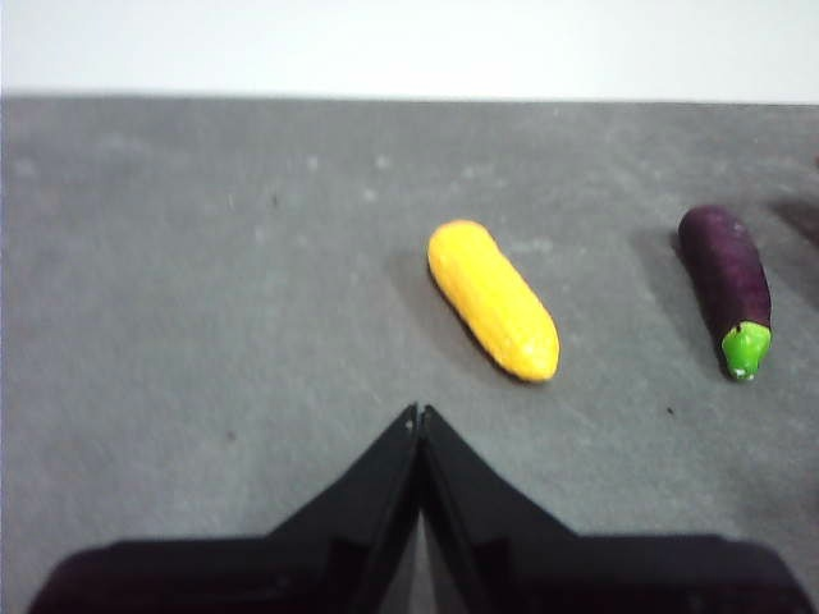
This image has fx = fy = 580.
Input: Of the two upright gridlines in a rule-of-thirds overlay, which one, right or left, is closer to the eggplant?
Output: right
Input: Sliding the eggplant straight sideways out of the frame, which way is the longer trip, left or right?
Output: left
